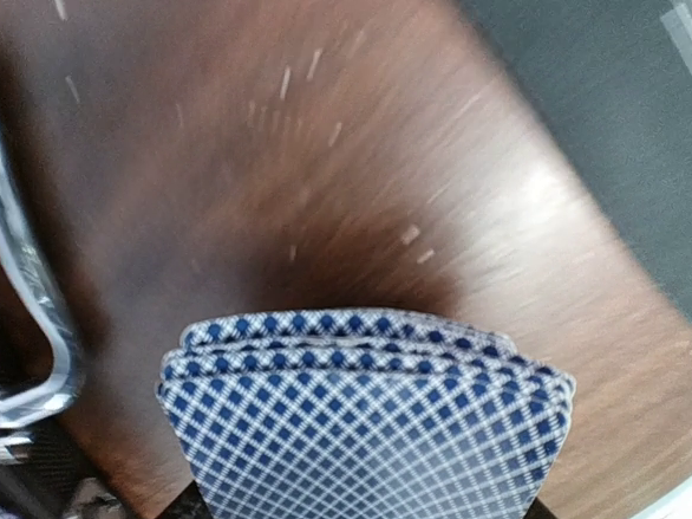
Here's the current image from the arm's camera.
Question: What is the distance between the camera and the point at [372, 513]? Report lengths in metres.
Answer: 0.062 m or so.

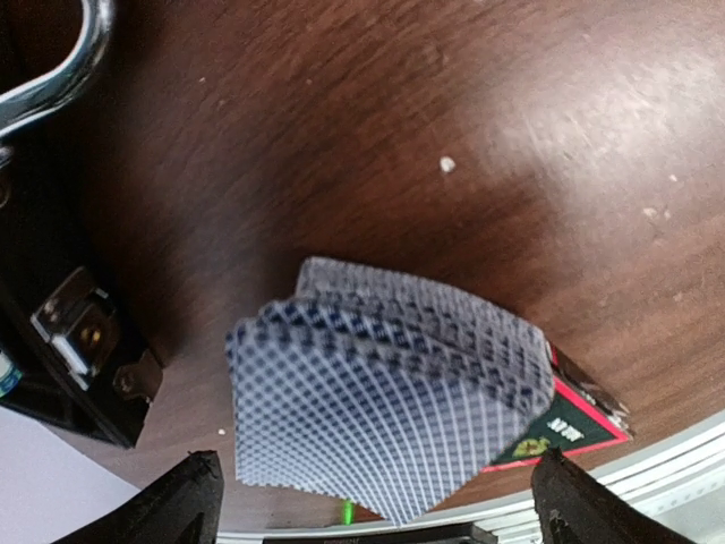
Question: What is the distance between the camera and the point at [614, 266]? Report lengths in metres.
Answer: 0.080 m or so.

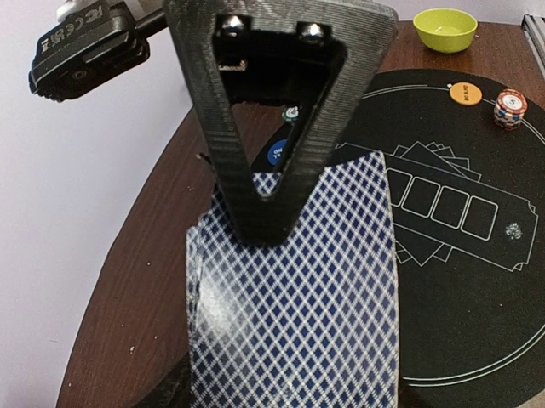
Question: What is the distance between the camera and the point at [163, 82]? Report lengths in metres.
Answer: 0.544 m or so.

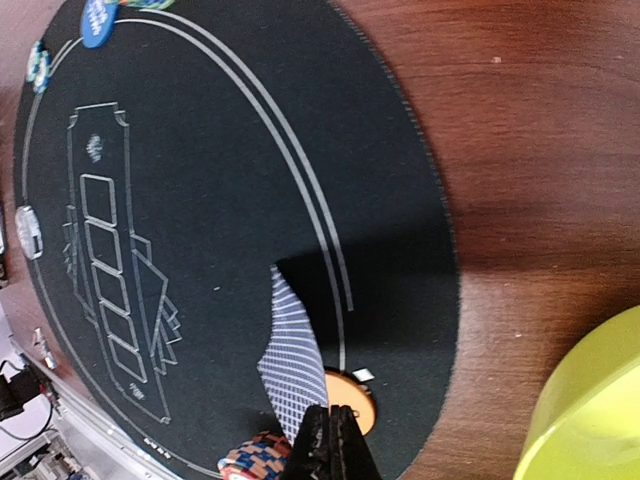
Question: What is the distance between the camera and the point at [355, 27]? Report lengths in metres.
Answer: 0.112 m or so.

